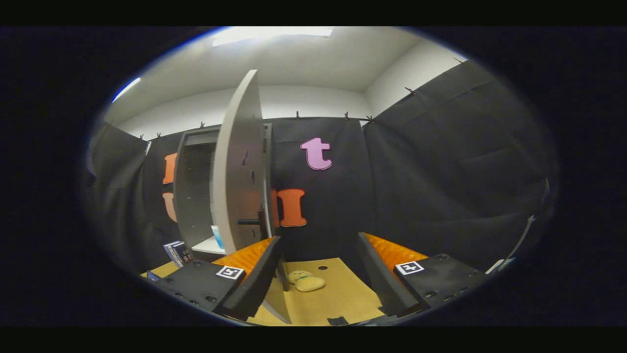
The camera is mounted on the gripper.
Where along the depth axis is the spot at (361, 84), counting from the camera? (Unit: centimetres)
202.1 cm
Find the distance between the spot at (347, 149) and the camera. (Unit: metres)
1.142 m
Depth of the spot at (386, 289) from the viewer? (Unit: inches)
2.7 in
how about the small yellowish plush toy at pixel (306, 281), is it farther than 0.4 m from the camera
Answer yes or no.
yes
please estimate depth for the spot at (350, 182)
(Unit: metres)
1.097 m
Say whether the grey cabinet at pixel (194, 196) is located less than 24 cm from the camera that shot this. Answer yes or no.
no
